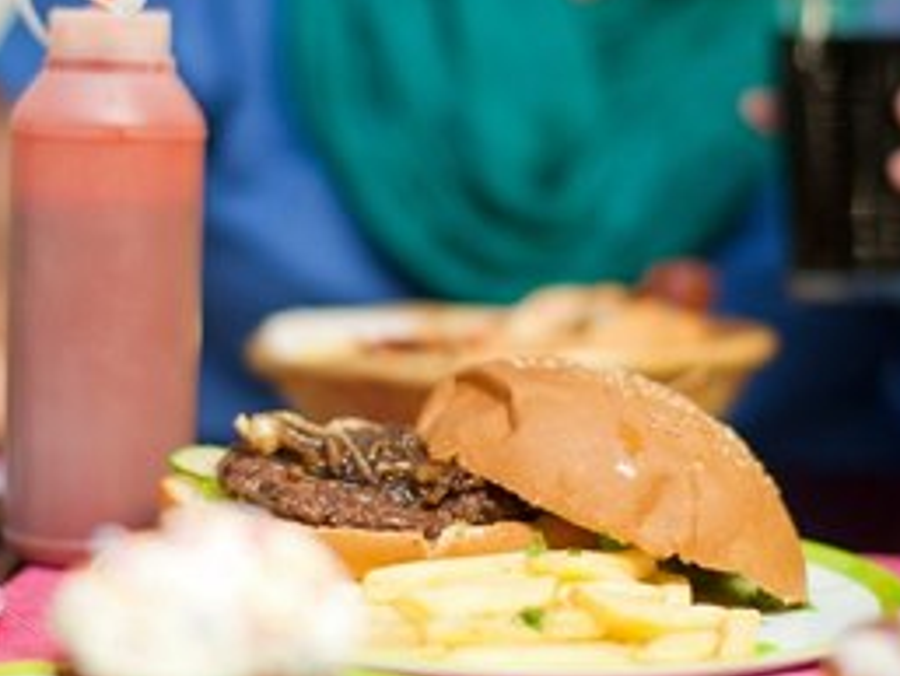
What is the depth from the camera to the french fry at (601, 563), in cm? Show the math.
Edges: (528, 564), (658, 566)
Actual span across the view ≈ 5.0 cm
Span in pixels = √((658 - 528)² + (566 - 564)²) = 130 px
Focal length ≈ 2680 px
Distance from the camera = focal length · actual span / span in pixels = 2680 · 5.0 / 130 = 103.1 cm
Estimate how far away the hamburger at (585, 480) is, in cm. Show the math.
Edges: (424, 403), (804, 557)
Actual span across the view ≈ 16.7 cm
Span in pixels = √((804 - 424)² + (557 - 403)²) = 410 px
Distance from the camera = focal length · actual span / span in pixels = 2680 · 16.7 / 410 = 109.2 cm
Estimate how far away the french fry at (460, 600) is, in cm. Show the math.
Edges: (386, 605), (554, 589)
Actual span across the view ≈ 6.3 cm
Span in pixels = √((554 - 386)² + (605 - 589)²) = 169 px
Distance from the camera = focal length · actual span / span in pixels = 2680 · 6.3 / 169 = 99.9 cm
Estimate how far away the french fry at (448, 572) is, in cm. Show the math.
Edges: (361, 584), (532, 557)
Actual span across the view ≈ 6.6 cm
Span in pixels = √((532 - 361)² + (584 - 557)²) = 173 px
Distance from the camera = focal length · actual span / span in pixels = 2680 · 6.6 / 173 = 102.2 cm
